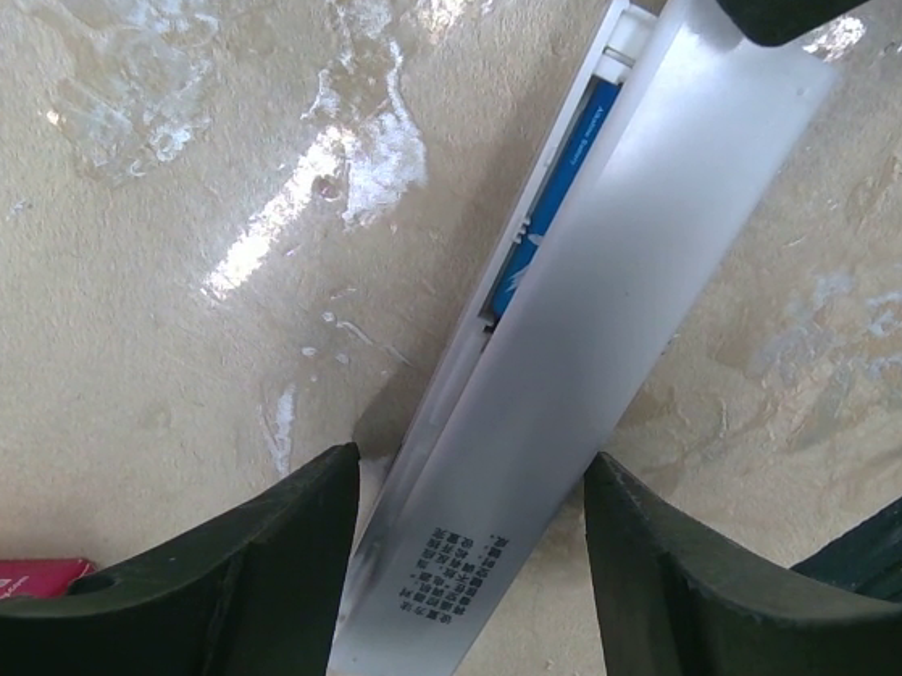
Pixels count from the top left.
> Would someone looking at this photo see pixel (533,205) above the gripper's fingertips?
yes
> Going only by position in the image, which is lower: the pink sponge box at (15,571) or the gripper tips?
the pink sponge box at (15,571)
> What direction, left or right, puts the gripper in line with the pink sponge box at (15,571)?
left
